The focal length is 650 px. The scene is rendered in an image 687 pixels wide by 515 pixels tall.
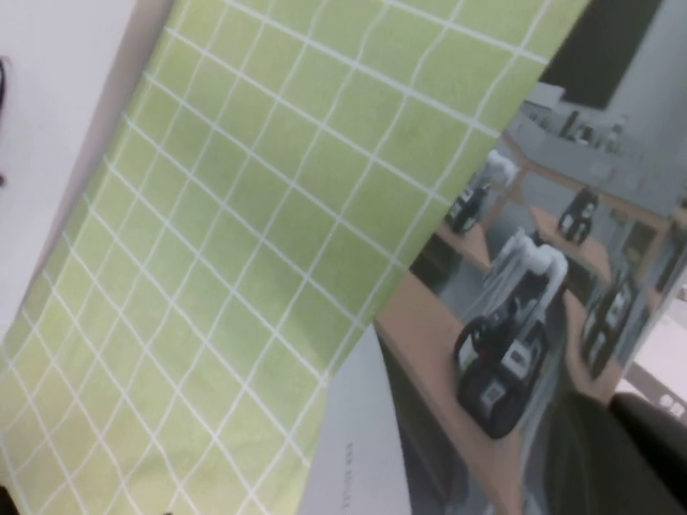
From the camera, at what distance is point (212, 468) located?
1.330 ft

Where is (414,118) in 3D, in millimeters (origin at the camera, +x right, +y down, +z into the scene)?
(41, -85, 363)

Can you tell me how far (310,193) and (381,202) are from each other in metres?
0.055

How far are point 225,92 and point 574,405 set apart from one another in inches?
15.87

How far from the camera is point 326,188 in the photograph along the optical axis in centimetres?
39.6

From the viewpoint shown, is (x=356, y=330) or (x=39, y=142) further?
(x=39, y=142)

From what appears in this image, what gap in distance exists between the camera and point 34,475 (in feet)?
1.681

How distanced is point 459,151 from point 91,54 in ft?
1.317

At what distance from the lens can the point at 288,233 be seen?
410 mm

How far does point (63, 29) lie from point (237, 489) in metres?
0.478

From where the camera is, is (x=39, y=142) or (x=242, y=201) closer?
(x=242, y=201)

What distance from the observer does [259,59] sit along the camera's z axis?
449 millimetres

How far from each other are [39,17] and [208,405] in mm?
475

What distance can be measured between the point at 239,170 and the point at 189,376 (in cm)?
14.4

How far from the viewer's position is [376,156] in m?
0.376

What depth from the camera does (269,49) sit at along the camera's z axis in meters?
0.443

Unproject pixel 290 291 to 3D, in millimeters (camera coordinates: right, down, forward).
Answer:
(-31, 12, 400)

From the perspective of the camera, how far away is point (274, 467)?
0.379m

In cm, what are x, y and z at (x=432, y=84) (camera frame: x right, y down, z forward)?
(5.0, -10.3, 35.9)

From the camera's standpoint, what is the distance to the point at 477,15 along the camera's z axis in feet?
1.137
